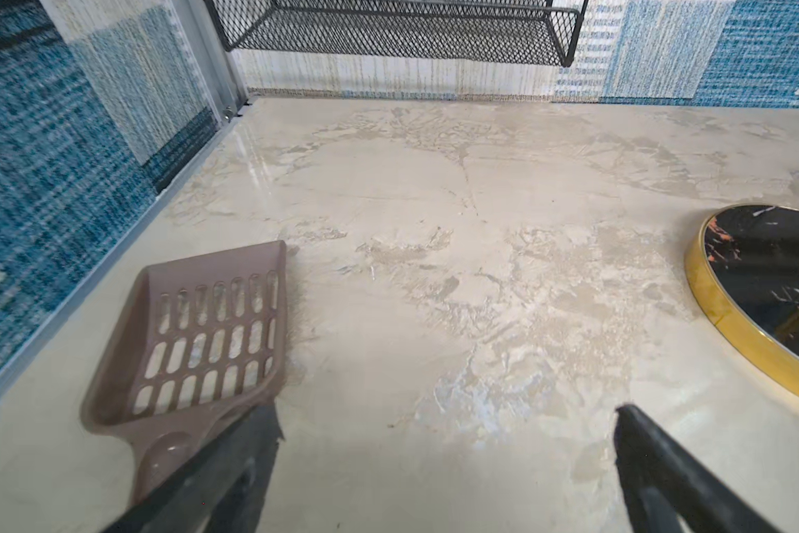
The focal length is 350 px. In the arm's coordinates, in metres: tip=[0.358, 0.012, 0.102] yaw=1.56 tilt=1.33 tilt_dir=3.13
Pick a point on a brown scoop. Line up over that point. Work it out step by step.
Brown scoop: at (191, 363)
Going straight down, the gripper lands at: (439, 516)
Offset right in the picture ~ -0.137 m
Offset up in the picture ~ 0.063 m
Picture right, in the arm's axes = (cos(yaw), sin(yaw)) = (cos(1.56), sin(1.56)) = (0.011, 1.000)
Picture up, in the arm's axes = (-sin(yaw), cos(yaw)) = (-1.000, 0.011)
Move = offset right * picture right + offset up * picture up = -0.137 * (0.011, 1.000) + 0.063 * (-1.000, 0.011) = (-0.065, -0.136) m
Target = tip + move = (0.358, 0.012) + (-0.065, -0.136) = (0.293, -0.124) m
Distance to move = sqrt((-0.065)**2 + (-0.136)**2) = 0.151 m
Already lined up (within 0.02 m)? 0.151 >= 0.02, so no
